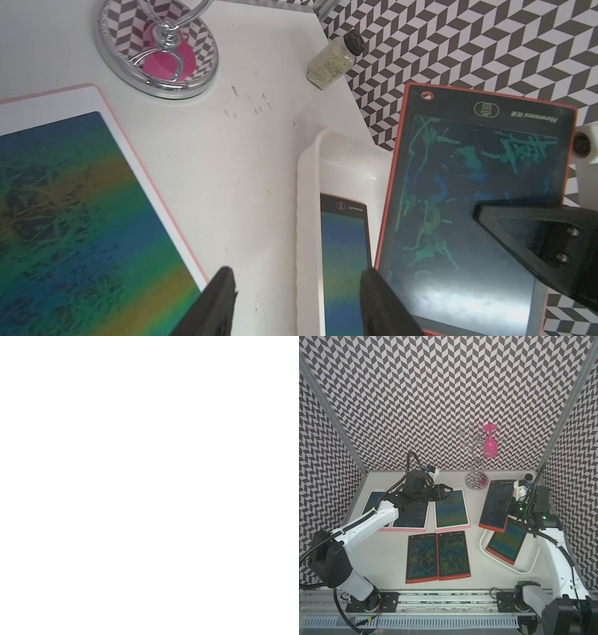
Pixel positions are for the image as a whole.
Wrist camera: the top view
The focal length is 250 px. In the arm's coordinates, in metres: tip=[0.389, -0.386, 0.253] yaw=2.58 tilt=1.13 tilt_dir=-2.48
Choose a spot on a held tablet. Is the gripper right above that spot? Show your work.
Held tablet: at (469, 215)
Going straight down, the gripper lands at: (149, 297)
Offset right in the image ≈ 0.194 m
Offset up in the image ≈ 0.055 m
Image right, in the arm's axes = (cos(yaw), sin(yaw)) = (cos(2.58), sin(2.58)) = (-0.846, 0.533)
Image up, in the arm's axes = (-sin(yaw), cos(yaw)) = (-0.533, -0.846)
Move = offset right × image right + offset up × image up = 0.194 × (-0.846, 0.533) + 0.055 × (-0.533, -0.846) = (-0.193, 0.057) m
Goal = tip + move = (0.389, -0.386) + (-0.193, 0.057) = (0.196, -0.329) m
Distance to move = √((-0.193)² + 0.057²) = 0.201 m
Lined up (within 0.02 m)? 0.201 ≥ 0.02, so no
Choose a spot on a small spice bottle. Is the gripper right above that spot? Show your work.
Small spice bottle: at (333, 62)
Going straight down, the gripper lands at: (149, 297)
Offset right in the image ≈ 0.217 m
Offset up in the image ≈ 0.362 m
Image right, in the arm's axes = (cos(yaw), sin(yaw)) = (cos(2.58), sin(2.58)) = (-0.846, 0.533)
Image up, in the arm's axes = (-sin(yaw), cos(yaw)) = (-0.533, -0.846)
Move = offset right × image right + offset up × image up = 0.217 × (-0.846, 0.533) + 0.362 × (-0.533, -0.846) = (-0.377, -0.191) m
Goal = tip + move = (0.389, -0.386) + (-0.377, -0.191) = (0.012, -0.577) m
Distance to move = √((-0.377)² + (-0.191)²) = 0.423 m
Lined up (within 0.02 m)? 0.423 ≥ 0.02, so no
